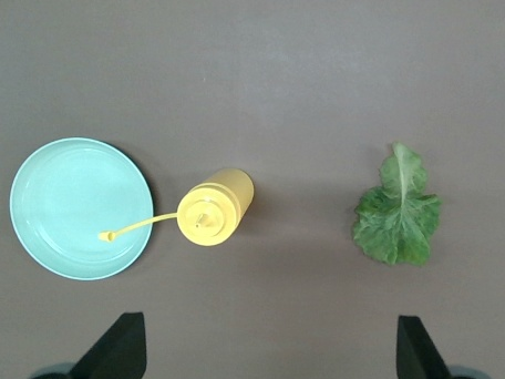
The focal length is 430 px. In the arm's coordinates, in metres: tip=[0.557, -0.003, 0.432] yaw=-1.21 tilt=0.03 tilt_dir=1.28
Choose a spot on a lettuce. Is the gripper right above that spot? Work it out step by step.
Lettuce: pixel (395, 218)
Where the gripper would land: (301, 183)
Error right in the image ≈ 0.128 m
Error up in the image ≈ -0.048 m
Image right, in the arm's axes = (cos(yaw), sin(yaw)) = (cos(-1.21), sin(-1.21)) = (0.353, -0.936)
Image up, in the arm's axes = (-sin(yaw), cos(yaw)) = (0.936, 0.353)
Move = error right × image right + error up × image up = 0.128 × (0.353, -0.936) + (-0.048) × (0.936, 0.353) = (0.000, -0.137) m
New position = tip + move = (0.557, -0.003) + (0.000, -0.137) = (0.557, -0.140) m
Length of the move = √(0.000² + (-0.137)²) = 0.137 m
Lined up (within 0.02 m)? 0.137 ≥ 0.02, so no
